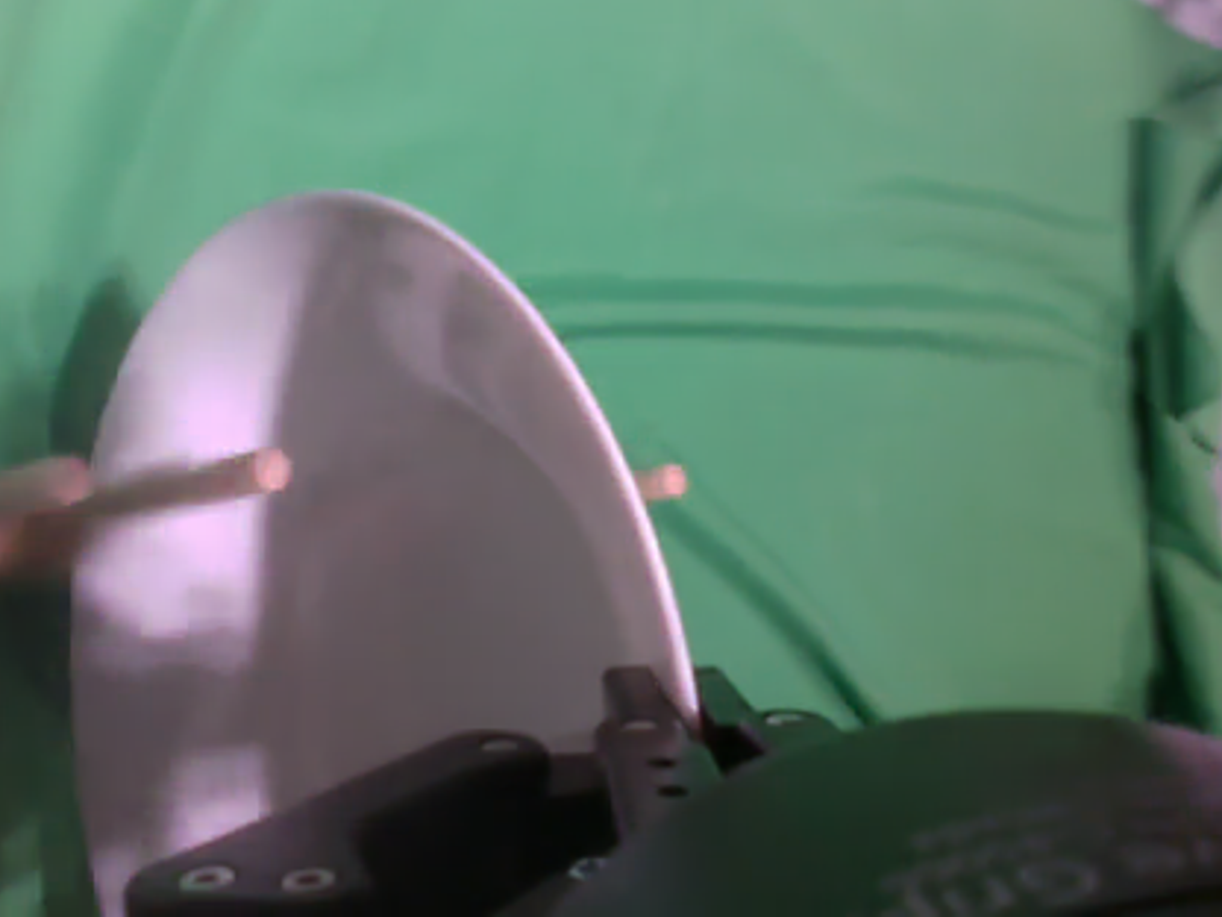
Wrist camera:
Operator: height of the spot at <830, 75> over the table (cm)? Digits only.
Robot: 0.0
